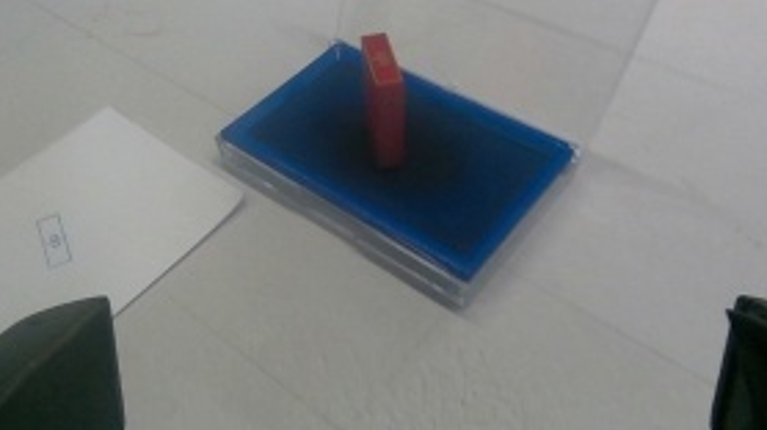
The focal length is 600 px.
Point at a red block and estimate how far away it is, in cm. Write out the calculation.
Pixel: (384, 75)
Edges: (381, 34), (389, 166)
Size in pixels = sqrt((389 - 381)^2 + (166 - 34)^2) = 132 px
Physical size ≈ 5.4 cm
Depth = focal length * physical size / size in pixels = 600 * 5.4 / 132 = 24.5 cm
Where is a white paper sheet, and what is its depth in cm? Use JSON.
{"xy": [84, 224], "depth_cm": 26.3}
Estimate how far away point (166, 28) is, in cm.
34.7
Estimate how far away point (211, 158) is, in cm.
28.4
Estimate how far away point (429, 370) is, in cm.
21.5
